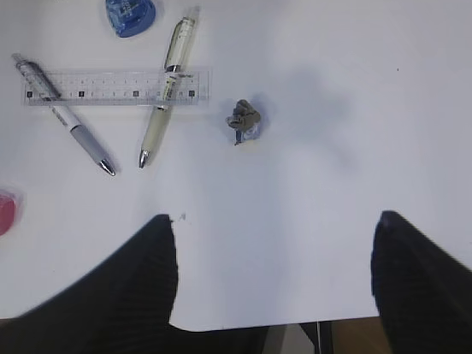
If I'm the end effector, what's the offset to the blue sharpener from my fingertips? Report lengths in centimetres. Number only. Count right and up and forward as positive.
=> [-11.8, +2.3, +28.7]
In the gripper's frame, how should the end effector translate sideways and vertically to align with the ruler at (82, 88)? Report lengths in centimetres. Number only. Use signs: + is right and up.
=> [-16.6, -4.5]
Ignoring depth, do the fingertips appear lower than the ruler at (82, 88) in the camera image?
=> yes
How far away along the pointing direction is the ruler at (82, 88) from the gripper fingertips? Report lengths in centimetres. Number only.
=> 27.1
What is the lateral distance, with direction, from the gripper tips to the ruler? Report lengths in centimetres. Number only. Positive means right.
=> -16.6
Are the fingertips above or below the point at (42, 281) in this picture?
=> above
